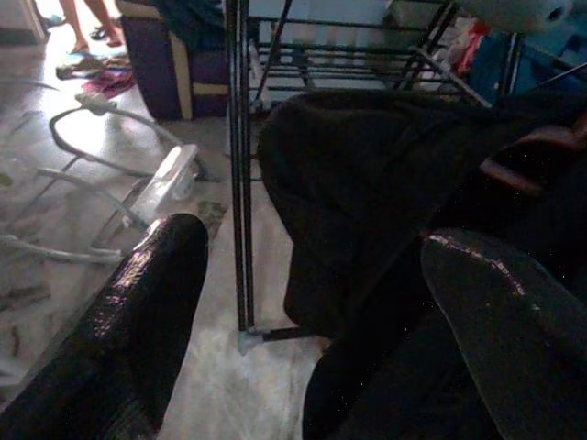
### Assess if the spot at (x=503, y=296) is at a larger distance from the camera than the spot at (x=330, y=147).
No

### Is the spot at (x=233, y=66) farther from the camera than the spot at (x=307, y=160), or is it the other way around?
The spot at (x=233, y=66), it's more distant.

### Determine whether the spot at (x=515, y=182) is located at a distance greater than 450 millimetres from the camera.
No

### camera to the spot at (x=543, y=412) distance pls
62 millimetres or so.

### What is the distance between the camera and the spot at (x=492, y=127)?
Roughly 201 millimetres from the viewpoint.

